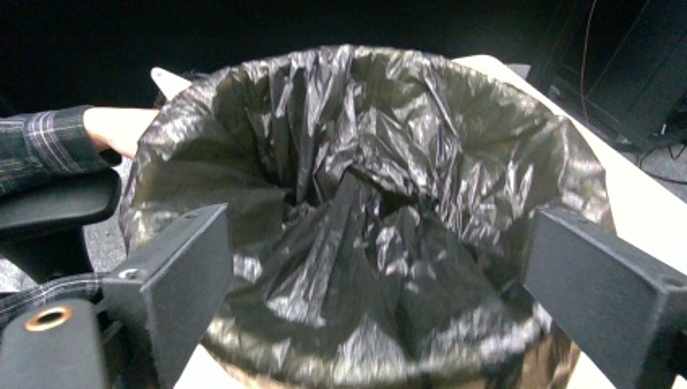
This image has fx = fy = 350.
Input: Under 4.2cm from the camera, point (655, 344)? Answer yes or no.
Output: no
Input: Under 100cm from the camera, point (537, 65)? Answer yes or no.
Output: no
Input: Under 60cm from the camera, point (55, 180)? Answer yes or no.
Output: yes
